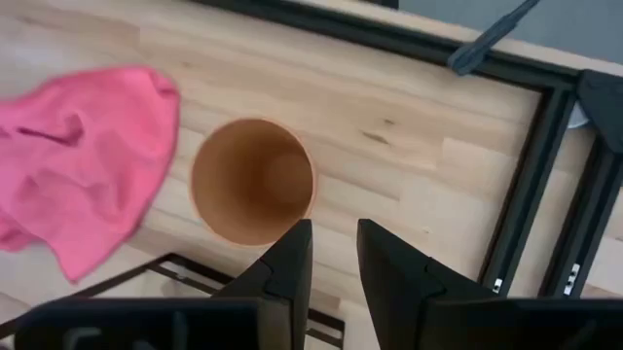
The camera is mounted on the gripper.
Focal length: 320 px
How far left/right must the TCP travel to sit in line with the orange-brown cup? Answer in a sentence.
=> The left/right gap between the gripper fingers and the orange-brown cup measures 64 mm left.
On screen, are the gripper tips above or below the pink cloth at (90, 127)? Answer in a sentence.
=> The gripper tips appear below the pink cloth at (90, 127) in the picture.
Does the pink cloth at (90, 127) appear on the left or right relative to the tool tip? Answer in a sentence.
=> Horizontally, the pink cloth is offset from the gripper to the left.
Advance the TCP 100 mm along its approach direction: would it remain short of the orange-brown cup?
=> Yes.
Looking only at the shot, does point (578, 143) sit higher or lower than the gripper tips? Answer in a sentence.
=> Point (578, 143) is higher in the shot.
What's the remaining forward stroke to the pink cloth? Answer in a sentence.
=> In the pointing direction, the distance still to close between the jaws and the pink cloth is 217 mm.
